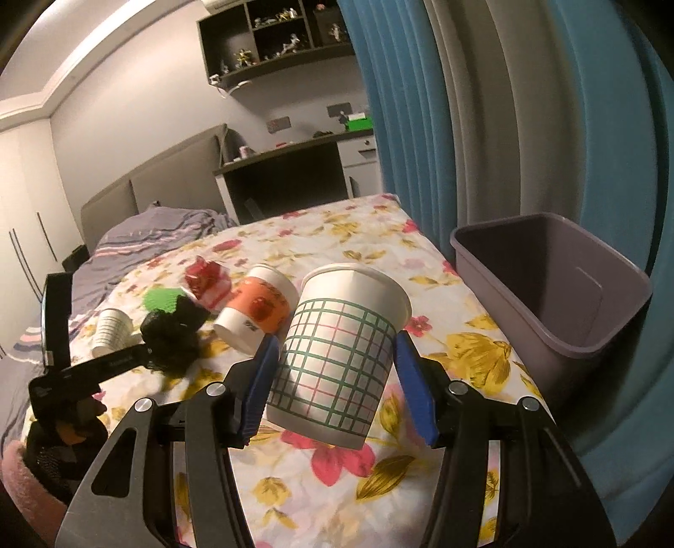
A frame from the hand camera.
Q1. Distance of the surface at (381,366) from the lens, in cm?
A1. Depth: 10.8 centimeters.

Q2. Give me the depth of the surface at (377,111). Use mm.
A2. Roughly 1037 millimeters from the viewpoint.

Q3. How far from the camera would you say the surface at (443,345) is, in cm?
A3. 22.1 centimeters or so.

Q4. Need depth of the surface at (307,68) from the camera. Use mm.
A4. The depth is 1462 millimeters.

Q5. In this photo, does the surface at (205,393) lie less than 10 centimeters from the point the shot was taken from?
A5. yep

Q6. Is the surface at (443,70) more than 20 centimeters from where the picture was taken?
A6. yep

